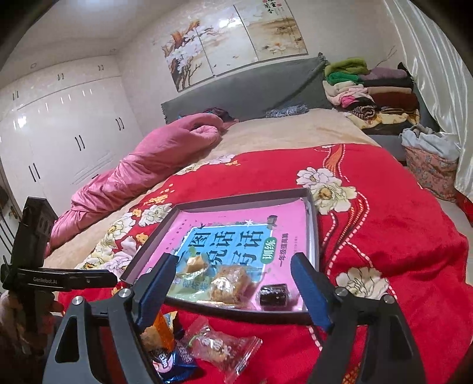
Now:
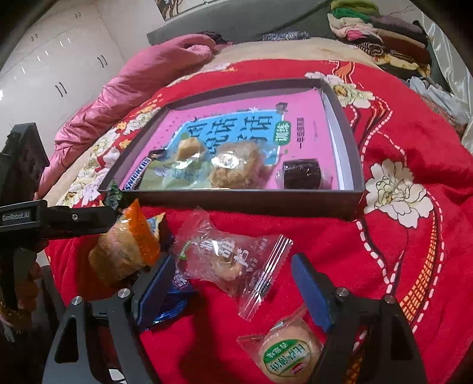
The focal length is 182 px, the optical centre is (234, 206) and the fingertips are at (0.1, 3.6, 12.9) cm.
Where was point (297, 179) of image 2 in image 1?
[269, 301]
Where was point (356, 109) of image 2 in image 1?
[335, 216]
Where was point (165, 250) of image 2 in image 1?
[177, 339]
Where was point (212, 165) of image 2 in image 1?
[212, 284]
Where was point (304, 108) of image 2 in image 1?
[290, 221]
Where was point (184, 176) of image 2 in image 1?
[191, 286]
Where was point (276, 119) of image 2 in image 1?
[265, 235]
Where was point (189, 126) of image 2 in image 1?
[196, 233]
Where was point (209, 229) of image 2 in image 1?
[207, 331]
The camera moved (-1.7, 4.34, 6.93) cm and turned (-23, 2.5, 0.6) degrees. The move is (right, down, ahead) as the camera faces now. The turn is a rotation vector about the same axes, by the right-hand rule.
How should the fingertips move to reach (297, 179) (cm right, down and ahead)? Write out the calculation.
Match in image 1: (269, 301)
Lens distortion: too large to triangulate
Depth: about 12.5 cm
Right of the camera: about 4.6 cm
Down from the camera: about -2.0 cm
Offset = (right, down, depth) - fingertips = (4.6, -2.0, 12.5) - (0.1, 3.6, 12.9) = (4.5, -5.6, -0.4) cm
Is that point where the fingertips would close? no
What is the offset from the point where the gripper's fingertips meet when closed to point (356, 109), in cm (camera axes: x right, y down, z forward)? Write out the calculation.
Match in image 1: (335, 216)
Lens distortion: too large to triangulate
Depth: about 18.1 cm
Right of the camera: about 16.8 cm
Down from the camera: about -13.4 cm
Offset = (right, down, depth) - fingertips = (16.8, -13.4, 18.1) - (0.1, 3.6, 12.9) = (16.7, -17.0, 5.2) cm
Is that point where the fingertips would close? no
